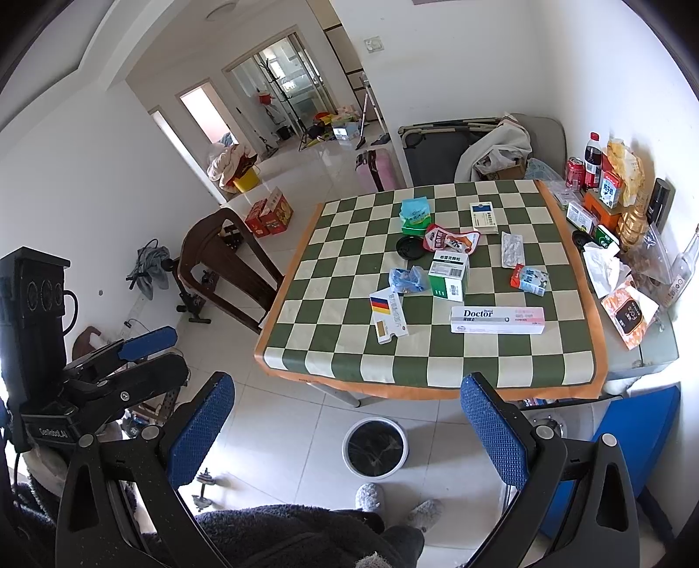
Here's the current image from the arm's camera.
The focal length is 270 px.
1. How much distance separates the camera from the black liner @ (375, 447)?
101.0 centimetres
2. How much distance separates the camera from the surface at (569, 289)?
48.6 centimetres
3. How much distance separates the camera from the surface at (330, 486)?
105.8 centimetres
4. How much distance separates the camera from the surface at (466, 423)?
102.9 centimetres
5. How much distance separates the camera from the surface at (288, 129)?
441.3 centimetres
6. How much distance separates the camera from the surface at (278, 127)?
445.0 centimetres
